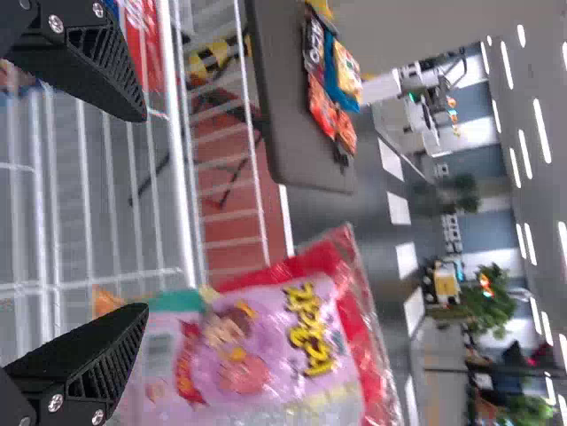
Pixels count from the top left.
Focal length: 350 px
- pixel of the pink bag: (257, 355)
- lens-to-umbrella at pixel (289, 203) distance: Umbrella not found.
